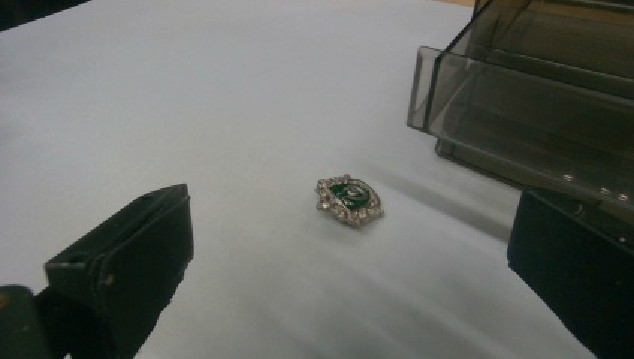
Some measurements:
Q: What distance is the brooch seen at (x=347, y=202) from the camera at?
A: Roughly 17.1 centimetres
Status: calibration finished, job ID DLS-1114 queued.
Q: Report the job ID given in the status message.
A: The job ID is DLS-1114.
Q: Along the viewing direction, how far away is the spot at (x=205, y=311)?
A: Roughly 14.6 centimetres
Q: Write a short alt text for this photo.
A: Small jeweled ornament on a white surface
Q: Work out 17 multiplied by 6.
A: 17 multiplied by 6 is 102.
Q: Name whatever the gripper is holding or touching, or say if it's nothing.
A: Nothing
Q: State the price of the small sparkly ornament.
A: Can't tell from the photo
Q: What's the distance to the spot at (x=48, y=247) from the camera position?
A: Roughly 17.4 centimetres
